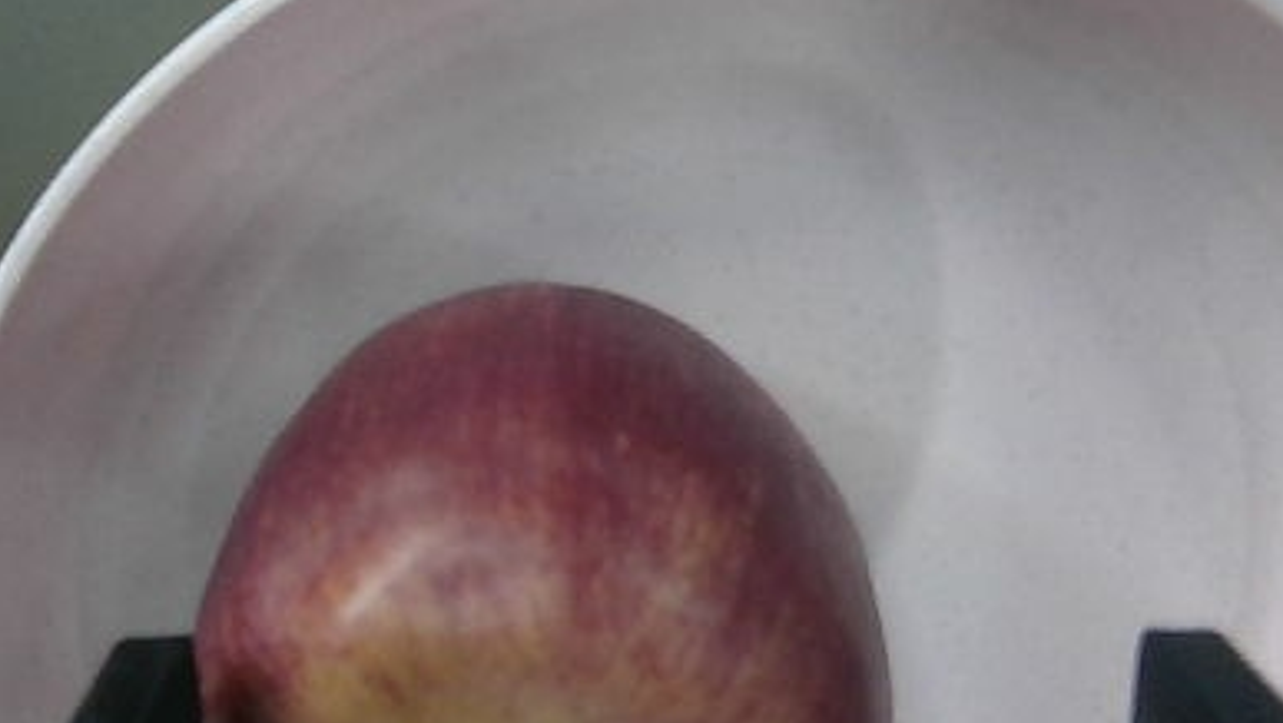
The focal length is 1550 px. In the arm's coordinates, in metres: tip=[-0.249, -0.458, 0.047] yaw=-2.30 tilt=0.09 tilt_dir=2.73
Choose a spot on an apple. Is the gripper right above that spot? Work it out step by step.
Apple: pixel (542, 674)
Where the gripper would land: (661, 679)
Offset right in the image: about -0.013 m
Offset up in the image: about 0.013 m
Image right, in the arm's axes = (cos(yaw), sin(yaw)) = (cos(-2.30), sin(-2.30)) = (-0.666, -0.746)
Image up, in the arm's axes = (-sin(yaw), cos(yaw)) = (0.746, -0.666)
Move = offset right * image right + offset up * image up = -0.013 * (-0.666, -0.746) + 0.013 * (0.746, -0.666) = (0.018, 0.001) m
Goal = tip + move = (-0.249, -0.458) + (0.018, 0.001) = (-0.231, -0.457) m
Distance to move = sqrt(0.018^2 + 0.001^2) = 0.018 m
Lined up (within 0.02 m)? 0.018 < 0.02, so yes
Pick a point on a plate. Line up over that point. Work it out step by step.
Plate: pixel (1122, 346)
Where the gripper would land: (661, 679)
Offset right in the image: about 0.062 m
Offset up in the image: about 0.019 m
Image right, in the arm's axes = (cos(yaw), sin(yaw)) = (cos(-2.30), sin(-2.30)) = (-0.666, -0.746)
Image up, in the arm's axes = (-sin(yaw), cos(yaw)) = (0.746, -0.666)
Move = offset right * image right + offset up * image up = 0.062 * (-0.666, -0.746) + 0.019 * (0.746, -0.666) = (-0.027, -0.059) m
Goal = tip + move = (-0.249, -0.458) + (-0.027, -0.059) = (-0.276, -0.517) m
Distance to move = sqrt((-0.027)^2 + (-0.059)^2) = 0.065 m
Lined up to begin with (within 0.02 m)? 0.065 >= 0.02, so no
